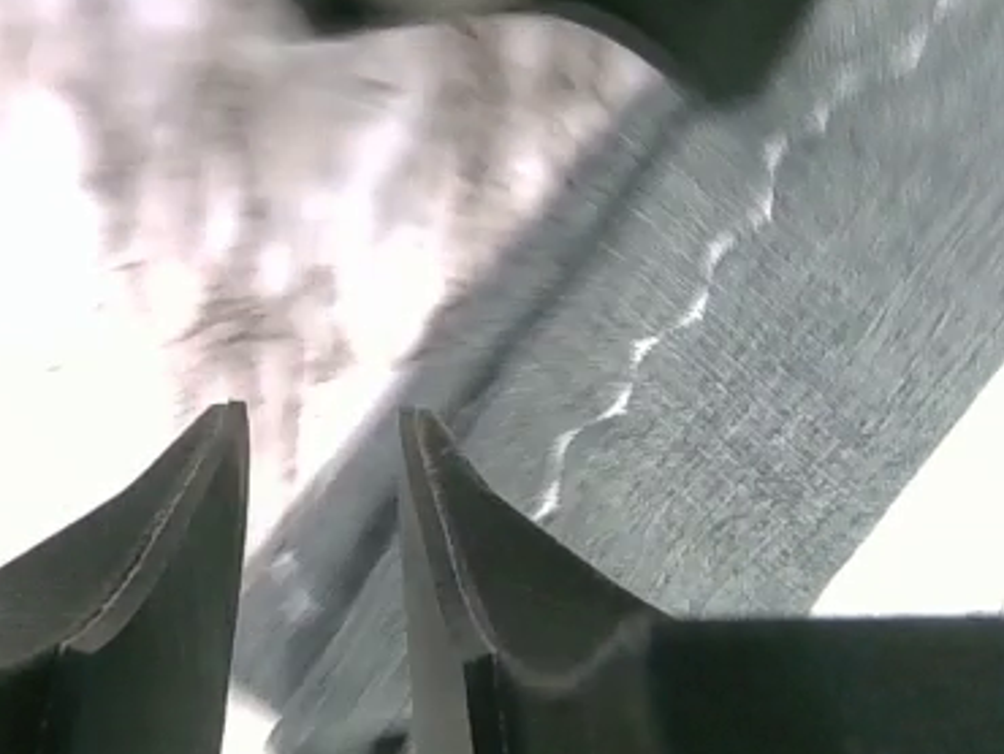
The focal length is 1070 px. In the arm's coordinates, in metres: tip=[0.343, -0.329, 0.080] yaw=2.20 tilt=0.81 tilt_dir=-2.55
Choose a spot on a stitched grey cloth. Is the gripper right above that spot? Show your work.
Stitched grey cloth: at (766, 299)
Going straight down, the gripper lands at: (318, 371)
Error right in the picture ≈ 0.091 m
Error up in the picture ≈ 0.014 m
Picture right, in the arm's axes = (cos(yaw), sin(yaw)) = (cos(2.20), sin(2.20)) = (-0.589, 0.808)
Picture up, in the arm's axes = (-sin(yaw), cos(yaw)) = (-0.808, -0.589)
Move = error right · picture right + error up · picture up = 0.091 · (-0.589, 0.808) + 0.014 · (-0.808, -0.589) = (-0.065, 0.065) m
Goal = tip + move = (0.343, -0.329) + (-0.065, 0.065) = (0.278, -0.264) m
Length of the move = √((-0.065)² + 0.065²) = 0.092 m
Lined up (within 0.02 m)? 0.092 ≥ 0.02, so no
